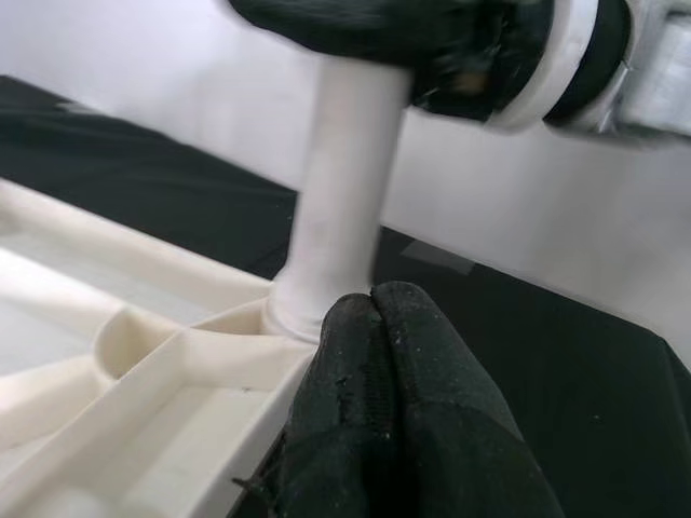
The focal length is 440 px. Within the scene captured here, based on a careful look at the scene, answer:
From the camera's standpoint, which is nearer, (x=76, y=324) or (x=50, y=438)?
(x=50, y=438)

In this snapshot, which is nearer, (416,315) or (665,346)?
(416,315)

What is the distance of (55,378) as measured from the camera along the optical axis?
0.553 feet

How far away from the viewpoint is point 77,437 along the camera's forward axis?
14.2cm

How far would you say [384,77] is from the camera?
6.27 inches

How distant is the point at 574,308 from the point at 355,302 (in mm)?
332

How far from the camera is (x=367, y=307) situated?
0.08 metres

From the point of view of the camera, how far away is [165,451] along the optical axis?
15.4 cm

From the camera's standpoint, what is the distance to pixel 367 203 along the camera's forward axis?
196mm

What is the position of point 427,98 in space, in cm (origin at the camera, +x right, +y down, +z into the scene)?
(3.0, -6.3, 16.9)

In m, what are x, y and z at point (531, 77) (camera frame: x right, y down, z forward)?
(0.060, -0.060, 0.143)

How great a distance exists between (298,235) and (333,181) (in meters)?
0.03

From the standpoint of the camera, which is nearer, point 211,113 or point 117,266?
point 117,266

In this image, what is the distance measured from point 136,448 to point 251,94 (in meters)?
0.40

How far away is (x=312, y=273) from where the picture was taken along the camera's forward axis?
0.21 metres

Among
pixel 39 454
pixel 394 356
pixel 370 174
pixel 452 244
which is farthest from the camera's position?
pixel 452 244

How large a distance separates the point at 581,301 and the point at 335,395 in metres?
0.39

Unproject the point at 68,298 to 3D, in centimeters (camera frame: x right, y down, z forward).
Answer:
(-13.0, 1.7, 20.4)

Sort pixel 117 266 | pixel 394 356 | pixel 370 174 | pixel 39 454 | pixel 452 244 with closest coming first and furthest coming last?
pixel 394 356
pixel 39 454
pixel 370 174
pixel 117 266
pixel 452 244

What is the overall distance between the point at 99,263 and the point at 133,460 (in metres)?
0.16

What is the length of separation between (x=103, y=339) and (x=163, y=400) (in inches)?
1.61

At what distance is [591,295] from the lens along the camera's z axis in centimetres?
38.8

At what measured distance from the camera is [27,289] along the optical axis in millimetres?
208
